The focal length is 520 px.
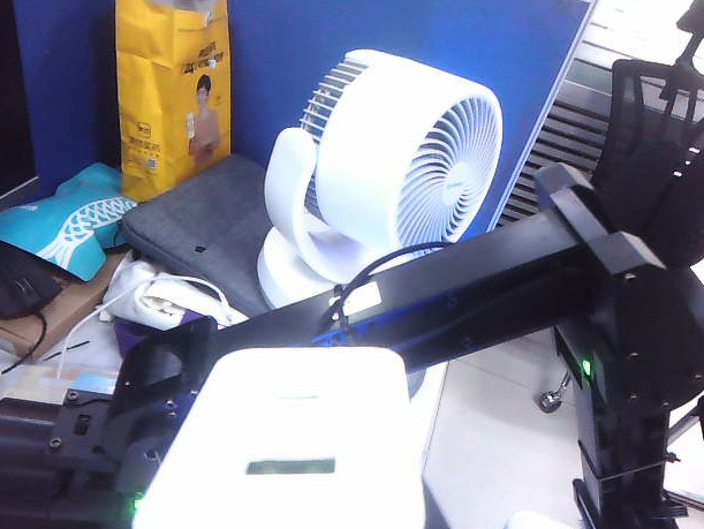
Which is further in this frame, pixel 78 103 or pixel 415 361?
pixel 78 103

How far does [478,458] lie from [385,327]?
4.685 feet

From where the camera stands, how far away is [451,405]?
1.671 m

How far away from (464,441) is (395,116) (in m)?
1.327

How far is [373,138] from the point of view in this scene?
0.469m

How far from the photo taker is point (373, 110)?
47.5 cm

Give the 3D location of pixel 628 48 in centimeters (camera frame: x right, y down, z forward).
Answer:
(98.5, -76.8, 184.3)

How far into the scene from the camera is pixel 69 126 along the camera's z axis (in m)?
0.734

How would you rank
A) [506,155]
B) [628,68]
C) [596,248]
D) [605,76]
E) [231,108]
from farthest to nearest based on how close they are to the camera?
[605,76] > [628,68] > [231,108] > [506,155] > [596,248]

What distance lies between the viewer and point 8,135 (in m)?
0.489

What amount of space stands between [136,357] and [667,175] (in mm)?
1765

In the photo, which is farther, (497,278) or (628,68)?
(628,68)

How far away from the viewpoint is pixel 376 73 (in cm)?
49.8

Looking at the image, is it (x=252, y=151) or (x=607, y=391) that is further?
(x=252, y=151)

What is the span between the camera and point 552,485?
1516mm

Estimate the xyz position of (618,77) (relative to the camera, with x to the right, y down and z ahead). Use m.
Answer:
(0.874, -0.613, 1.701)

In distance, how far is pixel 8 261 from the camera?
60.1 centimetres

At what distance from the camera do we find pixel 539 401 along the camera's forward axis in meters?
1.750

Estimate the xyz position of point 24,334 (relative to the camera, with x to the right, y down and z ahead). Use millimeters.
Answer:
(-354, 76, 579)

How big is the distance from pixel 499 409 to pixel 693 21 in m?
1.334

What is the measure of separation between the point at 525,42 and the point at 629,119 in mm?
1269

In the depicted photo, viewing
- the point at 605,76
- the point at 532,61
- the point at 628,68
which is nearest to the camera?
the point at 532,61

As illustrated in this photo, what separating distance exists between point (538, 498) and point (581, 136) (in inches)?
52.84
